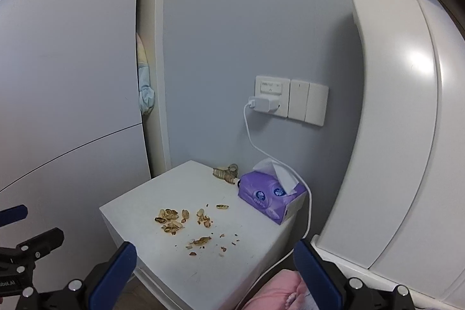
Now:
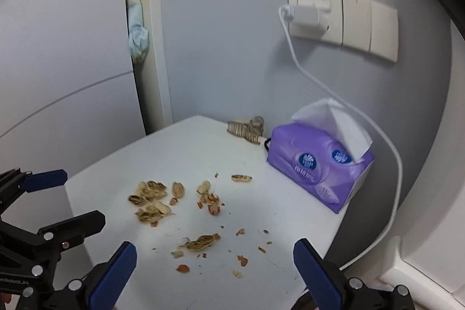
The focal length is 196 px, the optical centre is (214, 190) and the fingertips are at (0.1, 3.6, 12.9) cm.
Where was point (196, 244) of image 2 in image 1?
[198, 242]
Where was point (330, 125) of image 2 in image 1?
[273, 173]
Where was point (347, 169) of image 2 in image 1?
[281, 199]
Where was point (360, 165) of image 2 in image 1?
[291, 195]
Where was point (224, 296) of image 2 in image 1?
[215, 265]
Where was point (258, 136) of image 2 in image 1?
[234, 177]
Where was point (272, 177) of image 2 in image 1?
[241, 205]
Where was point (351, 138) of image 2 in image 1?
[284, 181]
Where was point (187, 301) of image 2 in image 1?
[196, 269]
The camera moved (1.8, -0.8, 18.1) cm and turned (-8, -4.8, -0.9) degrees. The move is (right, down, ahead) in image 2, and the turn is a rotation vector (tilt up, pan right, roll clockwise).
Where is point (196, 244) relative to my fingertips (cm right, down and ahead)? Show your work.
Match in image 1: (198, 242)
Lens distortion: small
With the camera's turn undone = (198, 242) rotated by (8, 4.8, 0.9) degrees = (214, 213)
Parallax in y = 213 - 244 = -31 px
Pixels from centre = 213 - 190 = 23 px
Depth = (focal length * move down - pixels from centre * move ahead) / parallax = (196 * (-0.8) - 23 * 18.1) / (-31) = (-156.8 - 416.3) / (-31) = -573.1 / (-31) = 18.5 cm
Right of the camera = (x - centre x) * depth / focal length = (196 - 214) * 18.5 / 196 = -1.7 cm
Down from the camera = (y - centre y) * depth / focal length = (244 - 190) * 18.5 / 196 = 5.1 cm
Offset = (right, down, depth) - fingertips = (-1.7, 5.1, 18.5) - (0.1, 3.6, 12.9) = (-1.8, 1.5, 5.6) cm
Between the fingers? no
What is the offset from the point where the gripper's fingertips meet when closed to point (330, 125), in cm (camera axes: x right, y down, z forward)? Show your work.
Match in image 1: (273, 173)
Lens distortion: too large to triangulate
Depth ≈ 19.9 cm
Right of the camera ≈ 14.1 cm
Down from the camera ≈ -7.9 cm
Offset = (right, down, depth) - fingertips = (14.1, -7.9, 19.9) - (0.1, 3.6, 12.9) = (14.0, -11.5, 7.0) cm
Between the fingers? no
